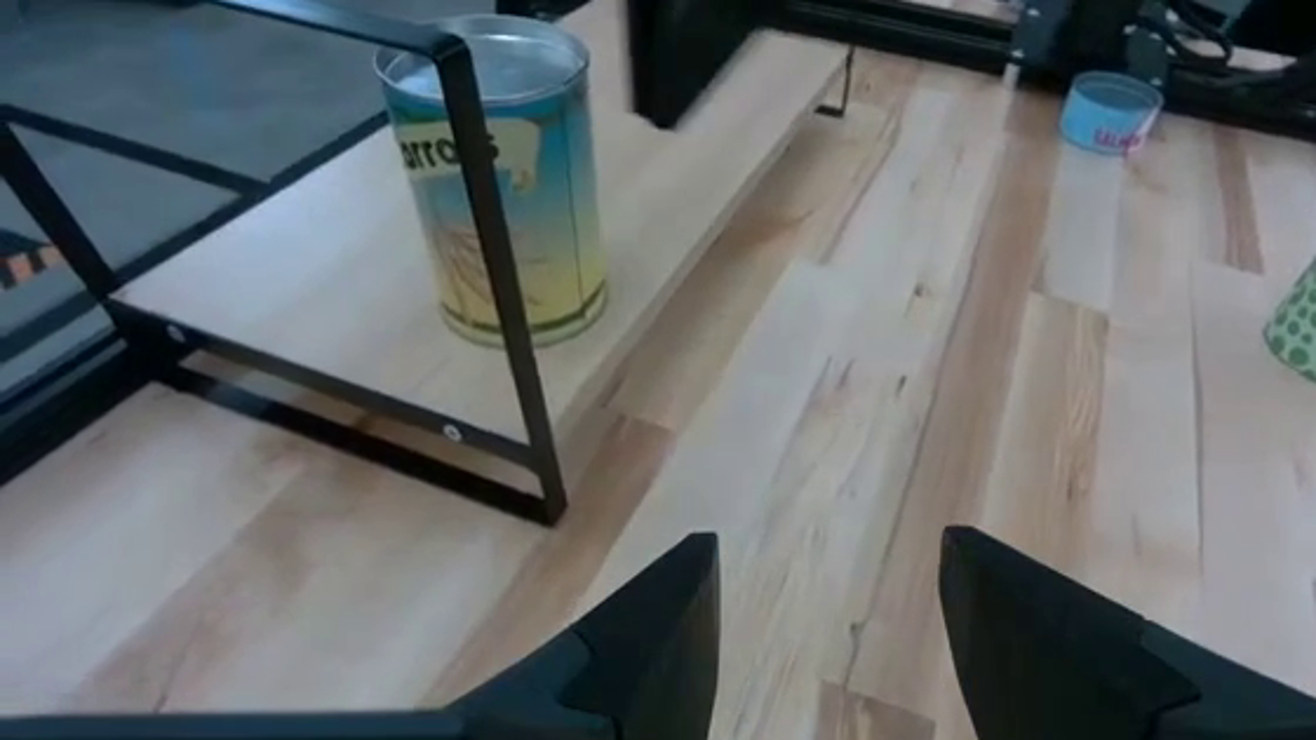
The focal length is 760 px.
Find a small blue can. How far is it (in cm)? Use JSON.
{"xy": [1115, 104], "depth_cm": 53.9}
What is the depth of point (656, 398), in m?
0.350
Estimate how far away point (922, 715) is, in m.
0.258
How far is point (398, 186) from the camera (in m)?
0.372
